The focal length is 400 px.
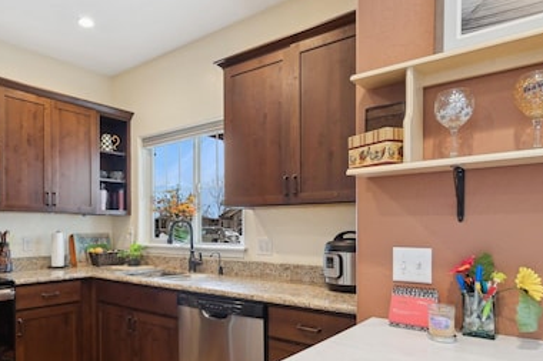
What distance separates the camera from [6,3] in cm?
257

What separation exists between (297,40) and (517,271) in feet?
5.30

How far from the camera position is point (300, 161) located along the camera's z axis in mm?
2339

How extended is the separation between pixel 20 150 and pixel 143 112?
47.7 inches

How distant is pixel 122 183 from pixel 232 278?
1643 mm

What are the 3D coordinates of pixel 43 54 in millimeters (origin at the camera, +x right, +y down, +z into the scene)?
(-2036, -1119, 3350)

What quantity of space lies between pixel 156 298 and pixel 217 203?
1011 millimetres

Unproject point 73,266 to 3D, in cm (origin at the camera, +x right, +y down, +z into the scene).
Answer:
(-179, 77, 325)

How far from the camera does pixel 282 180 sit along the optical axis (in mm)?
2384

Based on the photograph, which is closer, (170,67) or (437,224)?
(437,224)

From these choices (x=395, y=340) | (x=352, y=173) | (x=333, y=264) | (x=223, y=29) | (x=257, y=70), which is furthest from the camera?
(x=223, y=29)

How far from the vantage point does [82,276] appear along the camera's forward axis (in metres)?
2.73

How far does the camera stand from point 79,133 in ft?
10.6

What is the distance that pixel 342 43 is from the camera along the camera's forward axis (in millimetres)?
2268

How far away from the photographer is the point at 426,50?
1.60 meters

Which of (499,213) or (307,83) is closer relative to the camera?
(499,213)

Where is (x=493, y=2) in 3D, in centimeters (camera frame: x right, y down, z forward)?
(67, -55, 147)

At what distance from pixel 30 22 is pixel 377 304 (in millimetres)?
3031

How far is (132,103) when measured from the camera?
3787mm

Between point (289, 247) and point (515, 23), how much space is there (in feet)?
5.57

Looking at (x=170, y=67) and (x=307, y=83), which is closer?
(x=307, y=83)

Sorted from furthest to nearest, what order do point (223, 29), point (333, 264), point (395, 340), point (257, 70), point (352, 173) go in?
point (223, 29)
point (257, 70)
point (333, 264)
point (352, 173)
point (395, 340)

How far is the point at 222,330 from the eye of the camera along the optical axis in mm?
2141
